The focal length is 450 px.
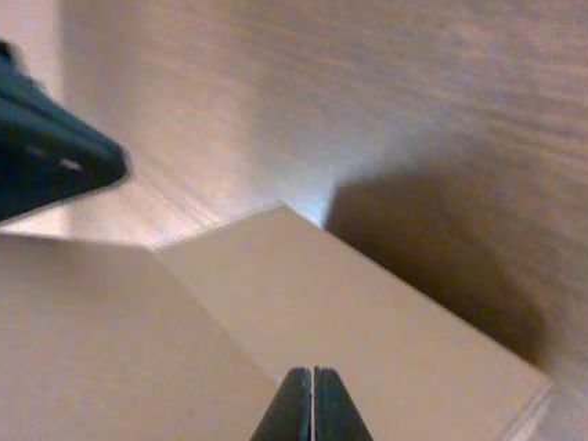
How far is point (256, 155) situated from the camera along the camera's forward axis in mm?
370

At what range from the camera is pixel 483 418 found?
0.17 metres

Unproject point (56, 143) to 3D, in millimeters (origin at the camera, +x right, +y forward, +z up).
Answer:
(-91, 177, 30)

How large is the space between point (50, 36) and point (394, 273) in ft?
2.39

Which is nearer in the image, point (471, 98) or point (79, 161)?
point (79, 161)

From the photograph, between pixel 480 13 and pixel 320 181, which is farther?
pixel 320 181

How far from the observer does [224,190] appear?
0.42m

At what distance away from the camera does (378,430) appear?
0.482 ft

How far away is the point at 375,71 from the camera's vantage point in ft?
0.87

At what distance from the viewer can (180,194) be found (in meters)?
0.49

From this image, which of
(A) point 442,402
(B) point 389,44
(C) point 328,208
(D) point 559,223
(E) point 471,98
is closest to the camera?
(A) point 442,402

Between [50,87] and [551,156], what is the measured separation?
0.80 metres

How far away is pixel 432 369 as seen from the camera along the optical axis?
0.577 feet

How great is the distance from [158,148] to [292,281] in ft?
1.18

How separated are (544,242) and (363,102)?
5.23 inches

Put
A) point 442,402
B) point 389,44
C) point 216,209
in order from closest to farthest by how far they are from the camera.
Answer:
point 442,402, point 389,44, point 216,209

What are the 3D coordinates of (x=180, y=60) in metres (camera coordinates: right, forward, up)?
(-0.112, 0.450, 0.159)

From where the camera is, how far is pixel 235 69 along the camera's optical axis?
1.237 feet

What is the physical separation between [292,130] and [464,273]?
0.533ft

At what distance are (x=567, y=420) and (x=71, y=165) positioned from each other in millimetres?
254

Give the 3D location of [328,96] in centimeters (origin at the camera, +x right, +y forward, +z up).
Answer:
(2.3, 29.9, 8.3)

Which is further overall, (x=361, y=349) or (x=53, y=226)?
(x=53, y=226)

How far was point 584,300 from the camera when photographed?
0.631ft
